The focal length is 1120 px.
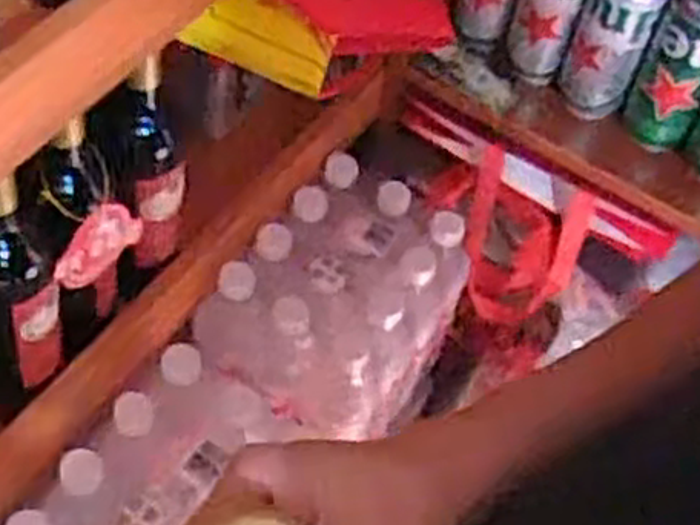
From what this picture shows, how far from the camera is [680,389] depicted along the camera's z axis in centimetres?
44.9

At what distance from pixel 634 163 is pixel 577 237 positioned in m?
0.093

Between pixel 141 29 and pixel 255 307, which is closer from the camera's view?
pixel 141 29

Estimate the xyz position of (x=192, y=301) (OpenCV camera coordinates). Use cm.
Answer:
(-14.0, 3.4, 99.7)

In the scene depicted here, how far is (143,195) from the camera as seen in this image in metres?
0.871

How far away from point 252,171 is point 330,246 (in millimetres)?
121

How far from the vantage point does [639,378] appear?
45.6 cm

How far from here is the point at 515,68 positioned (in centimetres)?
113.9

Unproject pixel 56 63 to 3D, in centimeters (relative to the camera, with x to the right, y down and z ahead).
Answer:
(-16.3, -11.0, 60.4)

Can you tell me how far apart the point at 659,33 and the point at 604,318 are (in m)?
0.285

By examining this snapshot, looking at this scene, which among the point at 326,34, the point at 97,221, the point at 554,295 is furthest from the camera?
the point at 554,295

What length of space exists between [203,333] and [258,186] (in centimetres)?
17.7

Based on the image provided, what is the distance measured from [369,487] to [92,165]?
0.444 meters

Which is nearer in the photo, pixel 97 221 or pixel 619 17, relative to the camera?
pixel 97 221

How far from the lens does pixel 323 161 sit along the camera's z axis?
113.8cm

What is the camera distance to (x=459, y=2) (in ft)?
3.693

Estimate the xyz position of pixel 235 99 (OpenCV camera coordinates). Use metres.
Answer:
(-0.114, -0.163, 1.104)

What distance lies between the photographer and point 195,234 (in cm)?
102.0

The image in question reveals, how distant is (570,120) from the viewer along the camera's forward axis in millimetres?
1152

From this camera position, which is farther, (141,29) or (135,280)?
(135,280)

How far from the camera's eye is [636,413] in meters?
0.451

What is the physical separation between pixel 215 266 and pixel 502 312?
12.80 inches

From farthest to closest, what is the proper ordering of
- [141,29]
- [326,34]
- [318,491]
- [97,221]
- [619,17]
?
[619,17], [326,34], [97,221], [141,29], [318,491]
